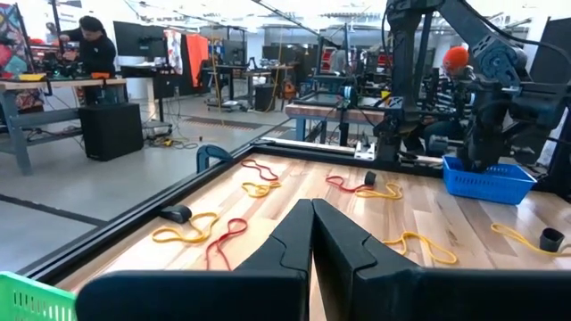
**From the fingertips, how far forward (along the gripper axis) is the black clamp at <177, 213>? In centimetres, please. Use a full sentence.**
Measured along the approach axis, the fingertips are short of the black clamp at <177, 213> by 29.9 cm.

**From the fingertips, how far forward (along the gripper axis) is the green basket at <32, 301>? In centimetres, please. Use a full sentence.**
Measured along the approach axis, the fingertips are short of the green basket at <32, 301> by 9.2 cm.

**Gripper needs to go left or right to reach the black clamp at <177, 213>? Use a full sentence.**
Relative to my fingers, the black clamp at <177, 213> is on my left.

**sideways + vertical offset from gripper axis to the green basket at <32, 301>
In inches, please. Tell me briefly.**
Shift 8.9 in left and 5.5 in down.

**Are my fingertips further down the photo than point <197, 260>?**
No.

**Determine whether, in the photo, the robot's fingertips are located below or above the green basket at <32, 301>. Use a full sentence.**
The robot's fingertips appear above the green basket at <32, 301> in the photo.

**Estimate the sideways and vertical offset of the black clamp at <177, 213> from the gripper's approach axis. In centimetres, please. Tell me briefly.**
Move the gripper 18.3 cm left and 17.2 cm down.

